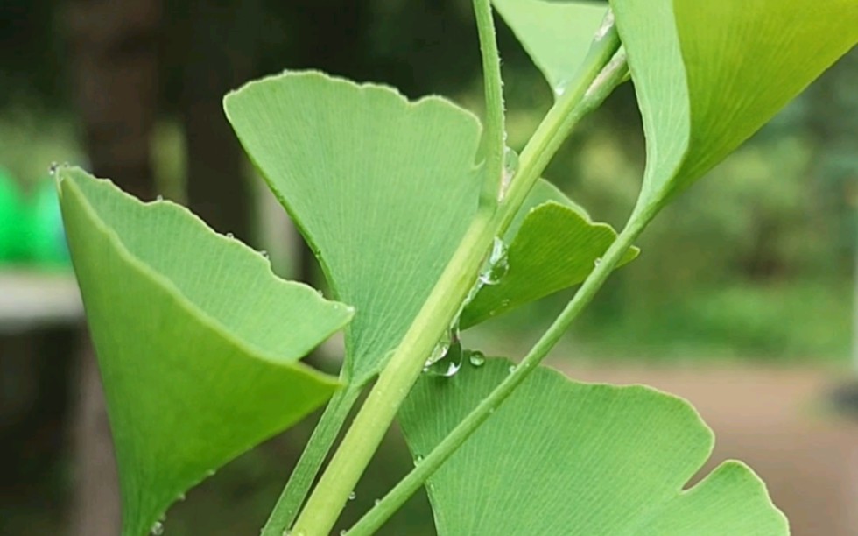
[request] If you measured from the camera, would the spot at 145,281 or the spot at 573,426 be closer?
[reply] The spot at 145,281 is nearer.
[request] How far back from the lens is the young small leaf near 364,190, in m?
[reply] It's 0.227 m away.
[request] How far would I have to move to get from the young small leaf near 364,190 to the water droplet near 508,171 in a straight line, in m?
[reply] Straight line: 0.033 m.
[request] How much is the distance from the spot at 512,284 to the spot at 145,281, in m?
[reply] The distance is about 0.070 m.
[request] Estimate depth: the water droplet near 508,171. [m]
[reply] It's roughly 0.200 m from the lens.
[request] Can you tell if the spot at 245,113 is more than 0.1 m away from the camera? Answer yes or no.
[reply] Yes.
[request] Guess how far the spot at 512,284 is from the lens. [m]
[reply] The camera is 0.217 m from the spot at 512,284.
